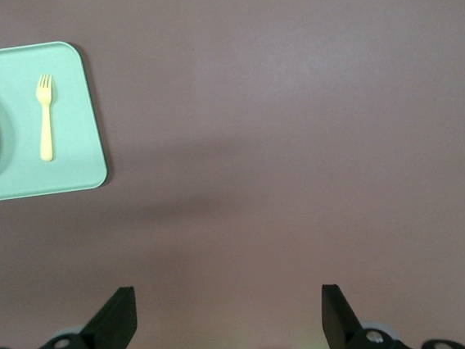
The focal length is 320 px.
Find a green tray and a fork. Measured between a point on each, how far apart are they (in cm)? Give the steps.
Green tray: at (17, 173), depth ≈ 60.0 cm
Fork: at (43, 92), depth ≈ 56.1 cm
Gap in the image plane ≈ 16.2 cm
Depth gap = 60.0 - 56.1 = 3.9 cm
Distance = sqrt(gap in the image plane^2 + depth gap^2) = sqrt(16.2^2 + 3.9^2) = 16.7 cm
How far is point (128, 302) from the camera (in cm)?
13.9
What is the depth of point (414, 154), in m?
0.596
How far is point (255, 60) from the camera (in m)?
0.557
